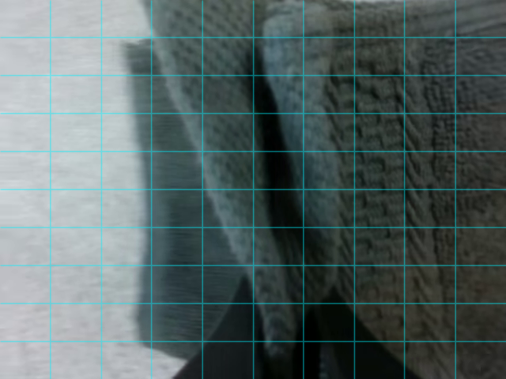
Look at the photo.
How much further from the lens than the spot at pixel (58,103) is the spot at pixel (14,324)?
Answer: About 0.052 meters
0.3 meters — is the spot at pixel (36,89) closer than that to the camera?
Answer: Yep
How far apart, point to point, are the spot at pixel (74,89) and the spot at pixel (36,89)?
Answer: About 0.027 meters
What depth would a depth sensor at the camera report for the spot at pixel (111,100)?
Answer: About 0.228 meters
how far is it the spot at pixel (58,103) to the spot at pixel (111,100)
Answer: About 0.035 meters
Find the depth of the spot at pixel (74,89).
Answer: About 0.238 meters
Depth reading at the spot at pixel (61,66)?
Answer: About 0.239 meters
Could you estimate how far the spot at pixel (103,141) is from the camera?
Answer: About 0.236 meters
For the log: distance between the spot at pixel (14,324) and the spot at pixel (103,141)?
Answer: About 0.141 meters
